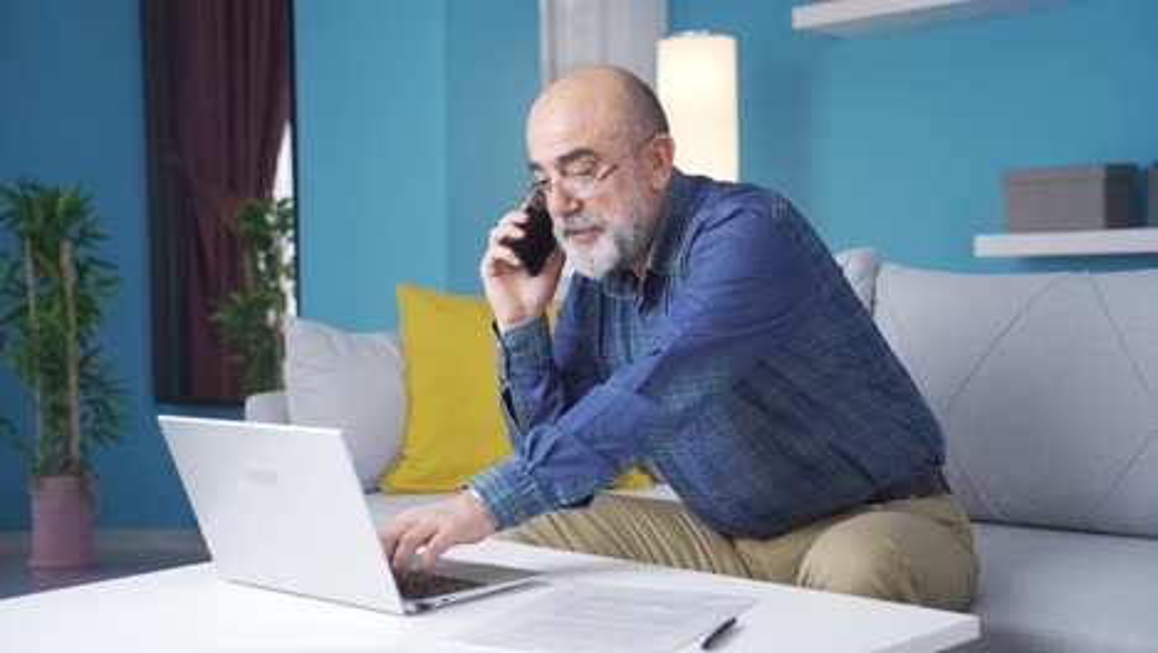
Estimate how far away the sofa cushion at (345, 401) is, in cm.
317.0
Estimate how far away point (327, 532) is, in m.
1.57
